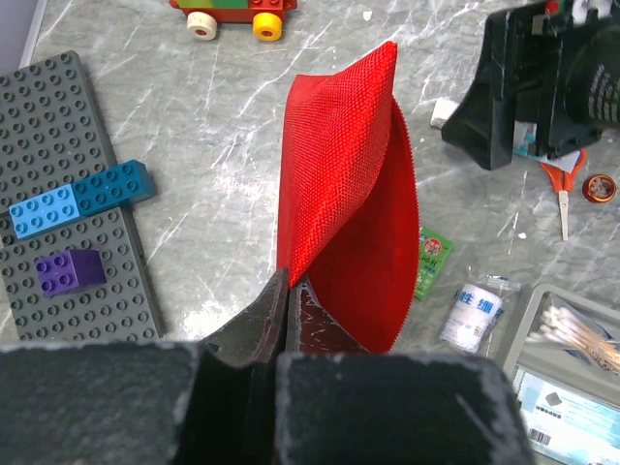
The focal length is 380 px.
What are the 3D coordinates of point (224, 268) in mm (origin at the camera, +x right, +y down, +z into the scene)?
(-80, 32, 360)

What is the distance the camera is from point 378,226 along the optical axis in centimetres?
17.2

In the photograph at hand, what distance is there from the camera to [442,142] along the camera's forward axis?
0.36m

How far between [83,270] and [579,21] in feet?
1.29

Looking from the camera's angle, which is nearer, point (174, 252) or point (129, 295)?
point (129, 295)

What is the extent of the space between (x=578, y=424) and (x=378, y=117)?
0.36m

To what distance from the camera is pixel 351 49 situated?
1.206 feet

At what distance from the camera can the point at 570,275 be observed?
34.4cm

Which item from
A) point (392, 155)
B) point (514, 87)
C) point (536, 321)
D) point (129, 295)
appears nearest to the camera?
point (392, 155)

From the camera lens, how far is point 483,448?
2.9 cm

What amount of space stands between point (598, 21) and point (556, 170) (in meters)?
0.15

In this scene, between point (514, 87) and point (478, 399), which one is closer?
point (478, 399)

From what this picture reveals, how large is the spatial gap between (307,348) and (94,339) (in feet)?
1.10

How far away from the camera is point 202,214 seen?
36.5 centimetres

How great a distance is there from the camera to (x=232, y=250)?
1.185ft

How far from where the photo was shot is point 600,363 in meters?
0.31

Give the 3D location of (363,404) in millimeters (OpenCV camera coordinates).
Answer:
(5, 14, 31)

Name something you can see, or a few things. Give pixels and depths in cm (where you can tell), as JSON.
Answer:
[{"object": "red pouch", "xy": [350, 203], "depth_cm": 12.7}, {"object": "toy car", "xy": [232, 11]}]
